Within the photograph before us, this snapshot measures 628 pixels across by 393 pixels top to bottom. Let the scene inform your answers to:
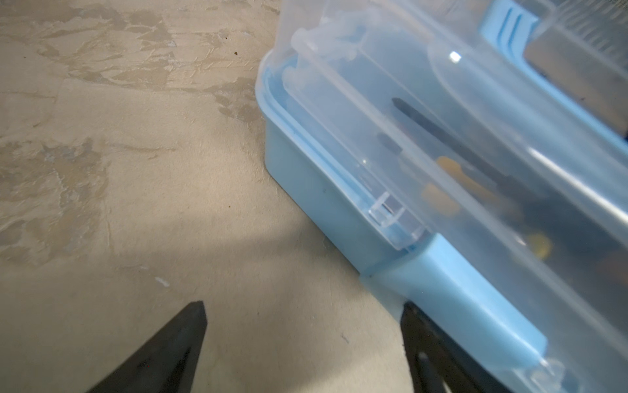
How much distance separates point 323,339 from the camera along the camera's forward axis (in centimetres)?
13.8

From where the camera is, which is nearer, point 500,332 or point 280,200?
point 500,332

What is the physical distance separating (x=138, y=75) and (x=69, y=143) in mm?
74

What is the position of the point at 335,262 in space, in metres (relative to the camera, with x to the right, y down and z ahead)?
(0.024, 0.049, 0.159)

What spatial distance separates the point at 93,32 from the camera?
0.200 meters

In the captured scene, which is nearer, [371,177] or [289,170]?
[371,177]

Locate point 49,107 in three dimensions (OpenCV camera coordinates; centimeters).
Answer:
(-18.8, -5.7, 16.3)

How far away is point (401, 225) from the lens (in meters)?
0.089

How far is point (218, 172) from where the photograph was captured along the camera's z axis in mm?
169

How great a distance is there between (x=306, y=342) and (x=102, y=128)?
0.203 m

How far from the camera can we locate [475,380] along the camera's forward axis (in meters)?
0.057

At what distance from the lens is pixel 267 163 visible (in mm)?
160

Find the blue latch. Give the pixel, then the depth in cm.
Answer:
(452, 296), 7.8 cm

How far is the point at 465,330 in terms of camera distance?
0.082 m

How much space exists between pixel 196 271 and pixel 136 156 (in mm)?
92

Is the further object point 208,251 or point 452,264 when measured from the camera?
point 208,251

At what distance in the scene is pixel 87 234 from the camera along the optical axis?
0.136m

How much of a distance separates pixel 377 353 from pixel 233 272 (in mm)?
105
